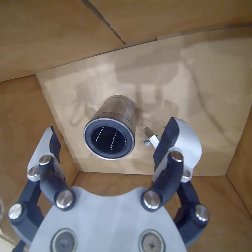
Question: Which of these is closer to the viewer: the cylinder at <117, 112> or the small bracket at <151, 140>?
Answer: the cylinder

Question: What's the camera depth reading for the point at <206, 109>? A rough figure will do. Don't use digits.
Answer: one hundred fifty-three millimetres

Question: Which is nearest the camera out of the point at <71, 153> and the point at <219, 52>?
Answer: the point at <219, 52>

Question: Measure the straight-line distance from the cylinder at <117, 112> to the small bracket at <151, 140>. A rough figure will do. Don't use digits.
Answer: seventy-two millimetres

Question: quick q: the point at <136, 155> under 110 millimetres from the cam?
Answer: nope

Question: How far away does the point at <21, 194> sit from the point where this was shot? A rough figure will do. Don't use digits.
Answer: sixty-four millimetres

